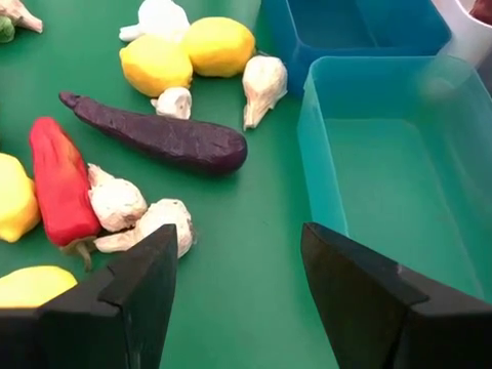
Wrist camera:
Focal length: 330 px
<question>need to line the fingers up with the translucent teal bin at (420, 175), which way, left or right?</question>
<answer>Right.</answer>
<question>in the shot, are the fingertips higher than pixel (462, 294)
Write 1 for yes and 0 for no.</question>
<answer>1.</answer>
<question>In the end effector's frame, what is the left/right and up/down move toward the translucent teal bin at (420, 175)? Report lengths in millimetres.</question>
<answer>Right 170 millimetres; down 34 millimetres.</answer>
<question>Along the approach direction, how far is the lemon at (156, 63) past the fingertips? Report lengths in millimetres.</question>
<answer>206 millimetres.</answer>
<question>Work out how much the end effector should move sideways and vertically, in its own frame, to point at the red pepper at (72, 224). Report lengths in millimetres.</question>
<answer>Left 100 millimetres; down 48 millimetres.</answer>
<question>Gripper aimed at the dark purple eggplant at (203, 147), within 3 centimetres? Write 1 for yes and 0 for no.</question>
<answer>1</answer>
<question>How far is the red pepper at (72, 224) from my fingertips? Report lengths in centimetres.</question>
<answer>15.2 centimetres.</answer>
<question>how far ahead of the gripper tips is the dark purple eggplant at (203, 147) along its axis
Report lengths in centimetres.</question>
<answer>15.1 centimetres.</answer>
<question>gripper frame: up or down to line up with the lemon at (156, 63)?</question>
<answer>Up.</answer>
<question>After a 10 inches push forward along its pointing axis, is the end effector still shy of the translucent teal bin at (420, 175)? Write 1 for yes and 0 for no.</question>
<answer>0</answer>
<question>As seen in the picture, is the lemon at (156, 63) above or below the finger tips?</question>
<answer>Above.</answer>
